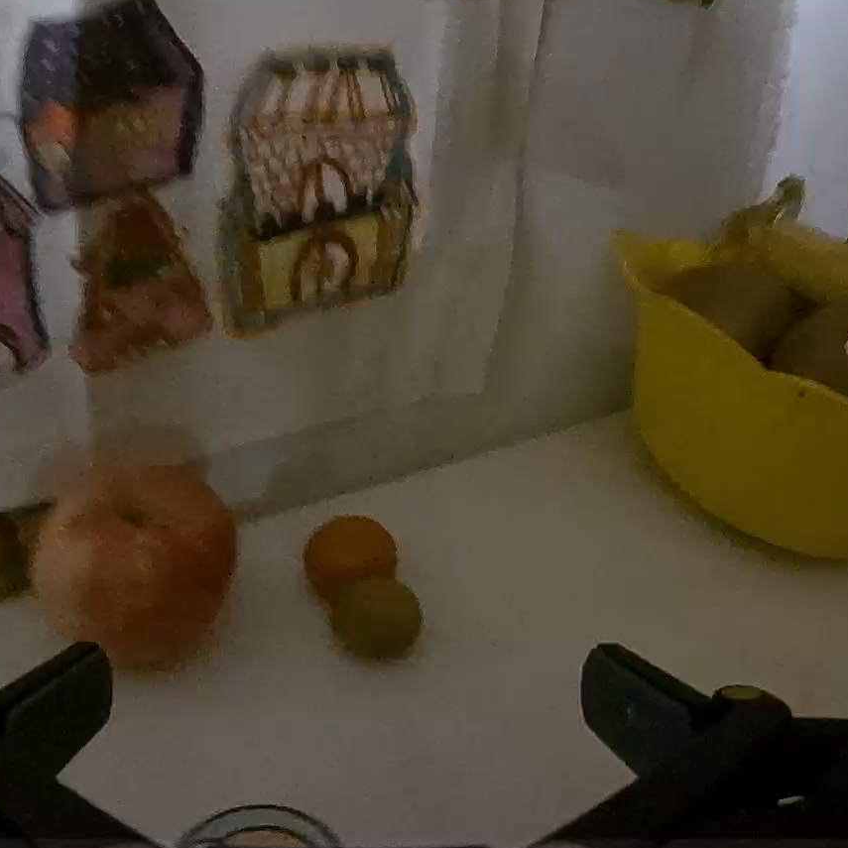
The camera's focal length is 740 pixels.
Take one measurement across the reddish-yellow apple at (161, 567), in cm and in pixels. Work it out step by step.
True size ≈ 6.4 cm
Opposite edges: (53, 504), (224, 605)
Size in pixels = √((224 - 53)² + (605 - 504)²) = 199 px
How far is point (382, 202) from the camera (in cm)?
26.9
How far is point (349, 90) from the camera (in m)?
0.239
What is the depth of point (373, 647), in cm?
24.2
